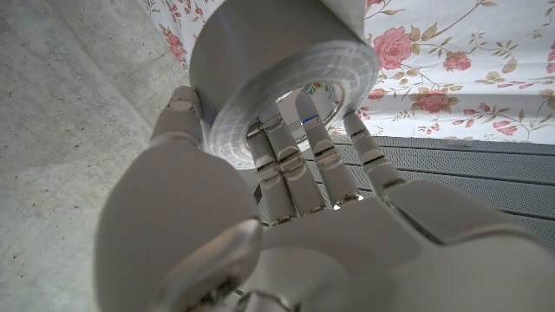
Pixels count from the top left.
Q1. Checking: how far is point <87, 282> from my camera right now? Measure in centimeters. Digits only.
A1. 65.9

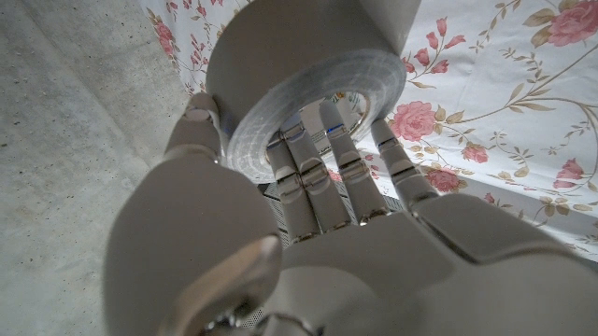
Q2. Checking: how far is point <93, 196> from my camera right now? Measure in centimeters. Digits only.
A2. 66.3

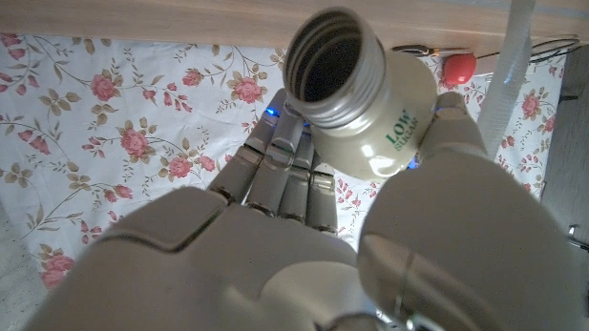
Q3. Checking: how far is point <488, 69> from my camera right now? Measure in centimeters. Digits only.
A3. 60.3

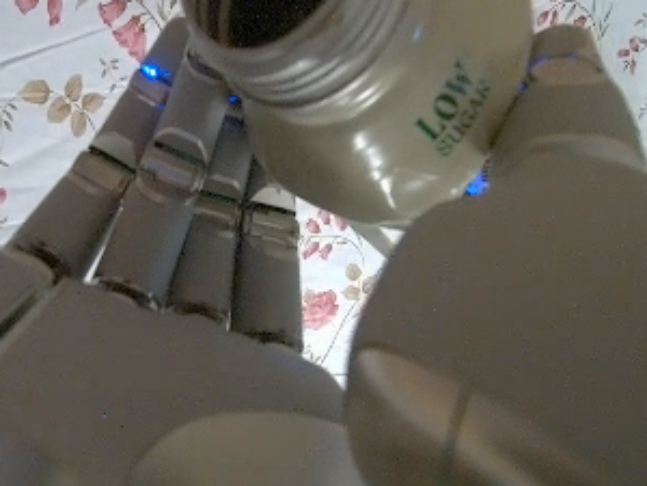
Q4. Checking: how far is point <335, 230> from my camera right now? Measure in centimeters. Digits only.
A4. 56.9

